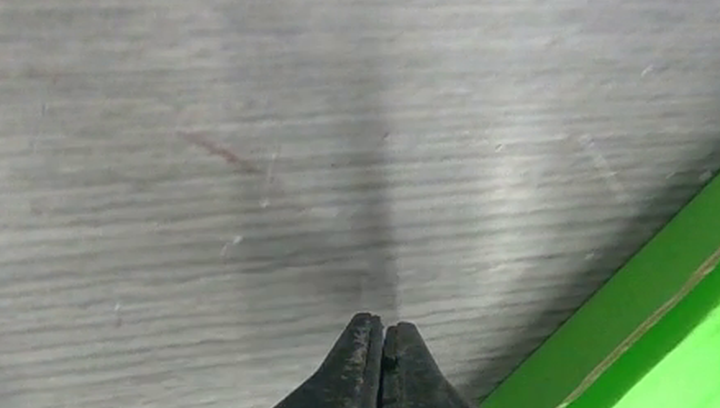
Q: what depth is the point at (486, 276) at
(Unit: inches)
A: Approximately 6.2 in.
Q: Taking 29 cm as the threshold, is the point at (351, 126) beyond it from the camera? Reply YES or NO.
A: NO.
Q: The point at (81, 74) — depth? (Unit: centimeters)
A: The point at (81, 74) sits about 12.5 cm away.
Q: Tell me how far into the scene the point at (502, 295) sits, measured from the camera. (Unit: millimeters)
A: Roughly 162 mm.
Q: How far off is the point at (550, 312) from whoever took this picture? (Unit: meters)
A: 0.166 m.
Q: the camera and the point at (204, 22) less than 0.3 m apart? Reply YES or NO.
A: YES.
